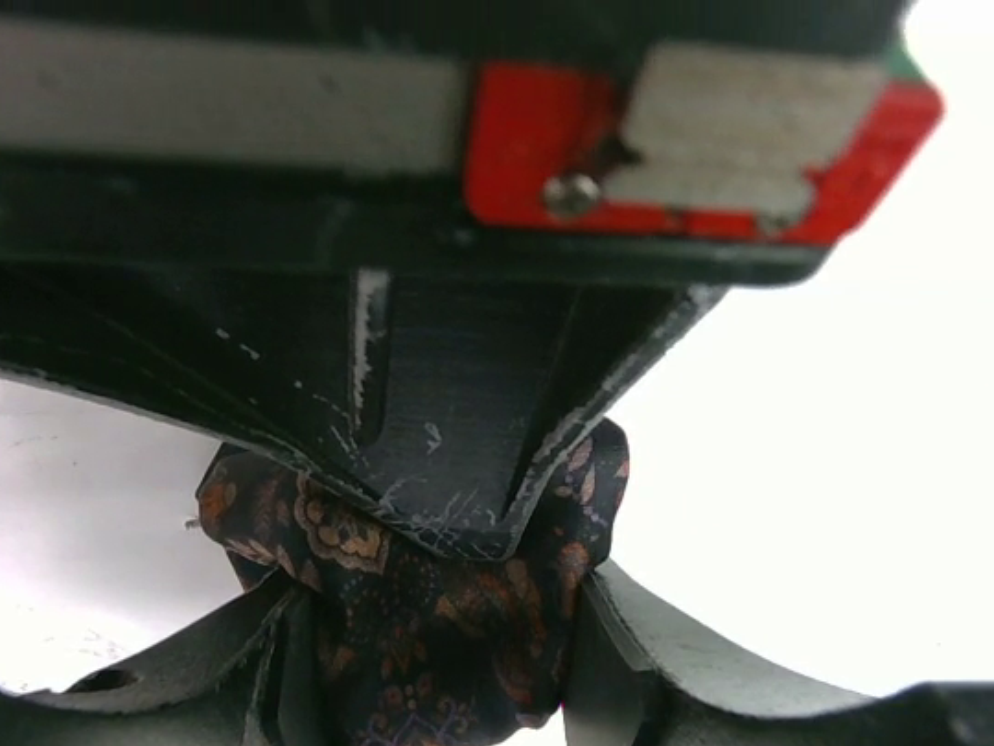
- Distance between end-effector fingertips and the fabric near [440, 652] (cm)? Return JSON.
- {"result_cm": 4.2}
